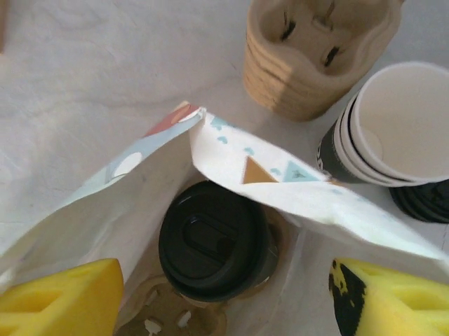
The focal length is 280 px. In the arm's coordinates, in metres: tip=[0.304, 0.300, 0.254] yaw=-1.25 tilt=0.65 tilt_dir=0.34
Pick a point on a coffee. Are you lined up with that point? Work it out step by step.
Coffee: at (214, 241)
Going straight down, the gripper lands at: (227, 248)
Gap right in the picture: about -0.008 m
Gap up in the picture: about 0.005 m
Picture right, in the arm's axes = (cos(yaw), sin(yaw)) = (cos(-1.25), sin(-1.25)) = (0.315, -0.949)
Picture up, in the arm's axes = (-sin(yaw), cos(yaw)) = (0.949, 0.315)
Move = gap right * picture right + gap up * picture up = -0.008 * (0.315, -0.949) + 0.005 * (0.949, 0.315) = (0.002, 0.009) m
New position = tip + move = (0.304, 0.300) + (0.002, 0.009) = (0.306, 0.309) m
Length of the move = sqrt(0.002^2 + 0.009^2) = 0.009 m
Lined up (within 0.02 m)? 0.009 < 0.02, so yes
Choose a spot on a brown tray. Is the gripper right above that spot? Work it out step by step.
Brown tray: at (168, 318)
Going straight down, the gripper lands at: (227, 248)
Gap right in the picture: about -0.063 m
Gap up in the picture: about -0.082 m
Picture right, in the arm's axes = (cos(yaw), sin(yaw)) = (cos(-1.25), sin(-1.25)) = (0.315, -0.949)
Picture up, in the arm's axes = (-sin(yaw), cos(yaw)) = (0.949, 0.315)
Move = gap right * picture right + gap up * picture up = -0.063 * (0.315, -0.949) + (-0.082) * (0.949, 0.315) = (-0.098, 0.034) m
New position = tip + move = (0.304, 0.300) + (-0.098, 0.034) = (0.206, 0.334) m
Length of the move = sqrt((-0.098)^2 + 0.034^2) = 0.104 m
Lined up (within 0.02 m)? 0.104 >= 0.02, so no
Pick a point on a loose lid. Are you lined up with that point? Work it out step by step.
Loose lid: at (421, 203)
Going straight down, the gripper lands at: (227, 248)
Gap right in the picture: about 0.199 m
Gap up in the picture: about 0.033 m
Picture right, in the arm's axes = (cos(yaw), sin(yaw)) = (cos(-1.25), sin(-1.25)) = (0.315, -0.949)
Picture up, in the arm's axes = (-sin(yaw), cos(yaw)) = (0.949, 0.315)
Move = gap right * picture right + gap up * picture up = 0.199 * (0.315, -0.949) + 0.033 * (0.949, 0.315) = (0.094, -0.178) m
New position = tip + move = (0.304, 0.300) + (0.094, -0.178) = (0.398, 0.122) m
Length of the move = sqrt(0.094^2 + (-0.178)^2) = 0.201 m
Lined up (within 0.02 m)? 0.201 >= 0.02, so no
